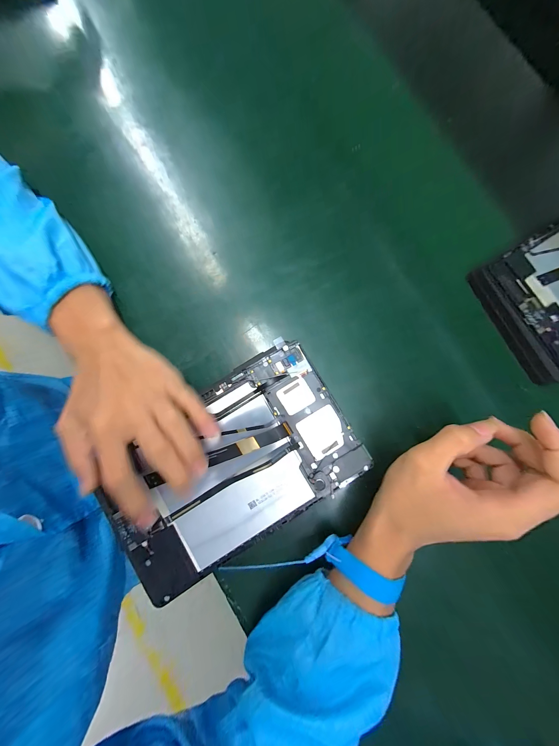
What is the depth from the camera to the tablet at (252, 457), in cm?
24.4
